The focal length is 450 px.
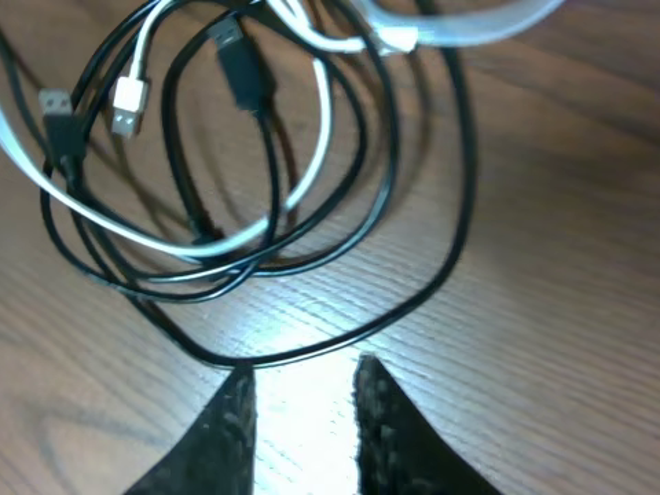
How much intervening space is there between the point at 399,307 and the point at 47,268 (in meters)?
0.190

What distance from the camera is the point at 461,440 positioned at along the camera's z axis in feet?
0.569

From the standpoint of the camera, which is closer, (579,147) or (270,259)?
(579,147)

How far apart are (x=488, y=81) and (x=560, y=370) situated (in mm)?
105

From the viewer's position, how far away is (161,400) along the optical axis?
0.705 ft

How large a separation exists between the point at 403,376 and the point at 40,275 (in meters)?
0.200

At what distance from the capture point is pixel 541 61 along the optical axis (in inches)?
6.18

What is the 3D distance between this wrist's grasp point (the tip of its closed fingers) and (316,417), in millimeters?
103

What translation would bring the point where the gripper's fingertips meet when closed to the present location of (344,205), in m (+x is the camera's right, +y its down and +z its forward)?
(0.012, -0.051, 0.086)

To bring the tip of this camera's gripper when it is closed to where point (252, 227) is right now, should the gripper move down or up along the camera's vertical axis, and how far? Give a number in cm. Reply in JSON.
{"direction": "up", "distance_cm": 4.3}

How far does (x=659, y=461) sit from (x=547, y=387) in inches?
1.54

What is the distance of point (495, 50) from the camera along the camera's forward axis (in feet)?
0.528

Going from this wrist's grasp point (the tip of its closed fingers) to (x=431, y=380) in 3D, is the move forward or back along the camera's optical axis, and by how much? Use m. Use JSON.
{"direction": "forward", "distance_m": 0.081}

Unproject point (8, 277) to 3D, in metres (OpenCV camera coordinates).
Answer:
(-0.184, 0.017, 0.242)

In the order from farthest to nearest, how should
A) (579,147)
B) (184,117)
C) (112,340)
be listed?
(112,340) > (184,117) > (579,147)

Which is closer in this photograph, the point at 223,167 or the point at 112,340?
the point at 223,167

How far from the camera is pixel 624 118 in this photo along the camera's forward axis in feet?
0.497

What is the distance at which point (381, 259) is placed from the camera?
0.178m

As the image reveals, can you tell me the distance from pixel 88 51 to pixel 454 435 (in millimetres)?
243

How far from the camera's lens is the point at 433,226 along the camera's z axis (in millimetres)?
171

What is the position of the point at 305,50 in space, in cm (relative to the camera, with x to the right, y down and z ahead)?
(-1.0, -8.0, 18.1)

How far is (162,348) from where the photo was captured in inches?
8.37

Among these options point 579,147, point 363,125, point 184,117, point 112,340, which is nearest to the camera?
point 579,147

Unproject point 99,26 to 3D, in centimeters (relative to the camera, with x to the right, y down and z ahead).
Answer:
(-11.4, -10.9, 21.1)

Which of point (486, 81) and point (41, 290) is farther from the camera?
point (41, 290)

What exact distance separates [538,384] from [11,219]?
0.895 feet

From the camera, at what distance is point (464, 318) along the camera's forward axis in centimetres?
17.0
